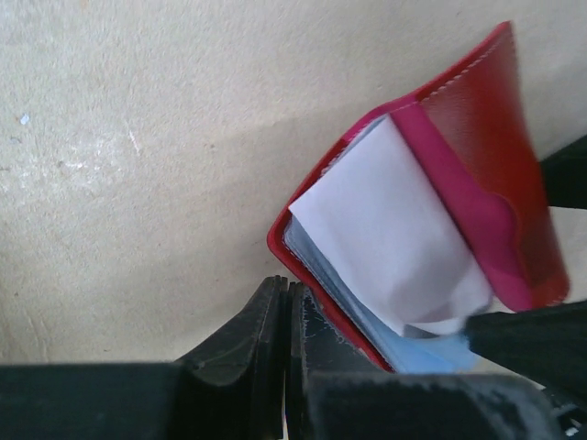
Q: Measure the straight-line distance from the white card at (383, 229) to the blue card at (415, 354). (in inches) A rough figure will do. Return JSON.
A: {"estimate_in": 2}
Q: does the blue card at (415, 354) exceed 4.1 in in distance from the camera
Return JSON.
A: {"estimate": true}
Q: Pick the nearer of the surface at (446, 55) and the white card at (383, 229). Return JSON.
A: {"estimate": "white card at (383, 229)"}
